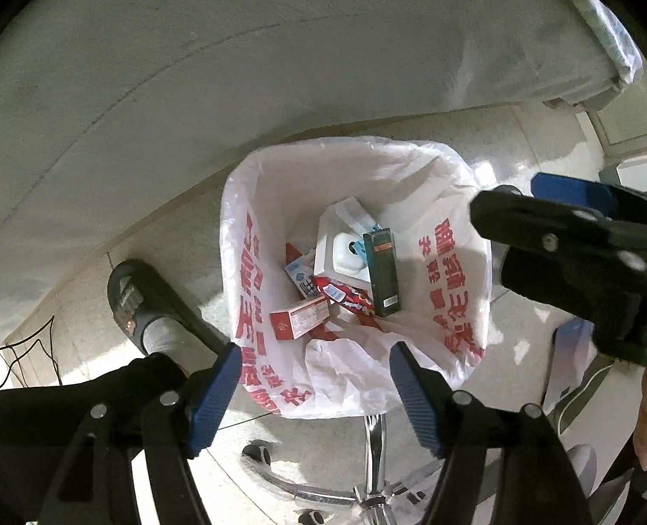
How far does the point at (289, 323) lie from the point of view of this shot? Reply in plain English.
Judging by eye, the point at (289, 323) is 0.275 metres from the camera.
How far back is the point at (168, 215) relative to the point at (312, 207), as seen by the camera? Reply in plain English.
Along the optical axis, the point at (168, 215) is offset behind the point at (312, 207) by 0.069 metres.
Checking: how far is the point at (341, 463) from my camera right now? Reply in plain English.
The photo places the point at (341, 463) at a depth of 0.419 metres.
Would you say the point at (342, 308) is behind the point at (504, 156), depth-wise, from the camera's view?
no
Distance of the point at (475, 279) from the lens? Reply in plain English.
The estimated depth of the point at (475, 279) from the camera is 0.222 metres.
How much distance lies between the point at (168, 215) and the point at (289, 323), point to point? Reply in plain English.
A string stretched from the point at (168, 215) to the point at (289, 323) would measure 0.295 metres.
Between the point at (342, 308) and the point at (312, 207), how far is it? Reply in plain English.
The 3D distance between the point at (312, 207) and the point at (342, 308) comes to 0.151 metres.
